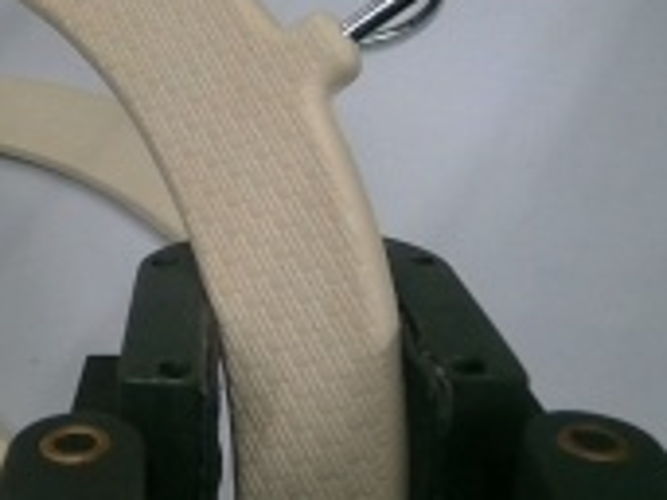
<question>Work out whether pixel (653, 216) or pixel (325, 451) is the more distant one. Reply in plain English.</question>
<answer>pixel (653, 216)</answer>
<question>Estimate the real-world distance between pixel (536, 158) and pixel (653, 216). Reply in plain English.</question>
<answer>Roughly 2.5 cm.</answer>
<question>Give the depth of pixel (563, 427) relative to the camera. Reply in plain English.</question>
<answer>Its depth is about 7.6 cm.</answer>
